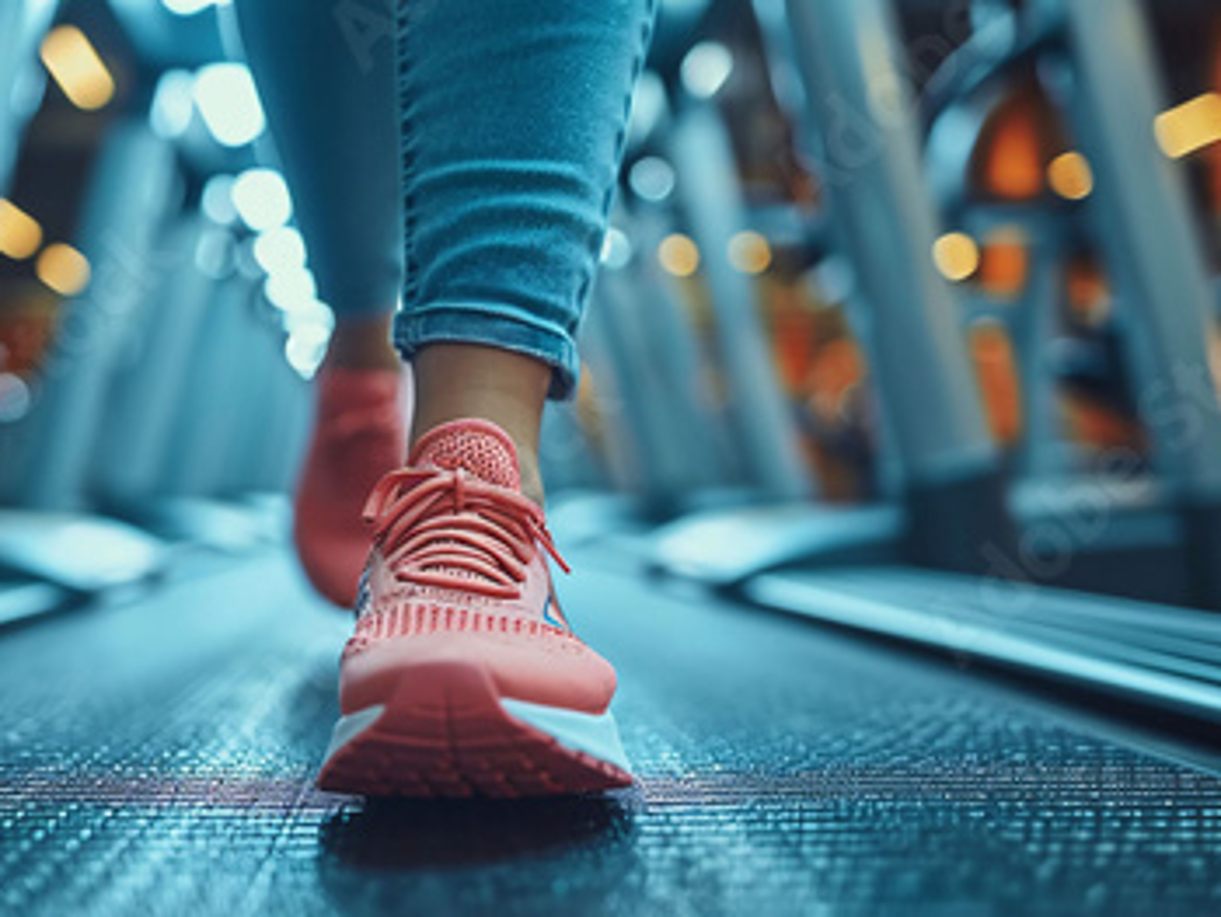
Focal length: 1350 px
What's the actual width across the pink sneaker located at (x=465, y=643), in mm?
Looks like 77 mm.
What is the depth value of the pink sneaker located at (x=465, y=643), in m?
Looks like 0.445 m.
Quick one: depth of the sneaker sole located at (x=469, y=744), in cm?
I'd say 43.8 cm.
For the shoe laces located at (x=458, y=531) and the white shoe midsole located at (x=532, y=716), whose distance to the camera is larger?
The shoe laces is the more distant one.
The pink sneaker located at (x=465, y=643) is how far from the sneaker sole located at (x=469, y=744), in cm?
About 3.3 cm.
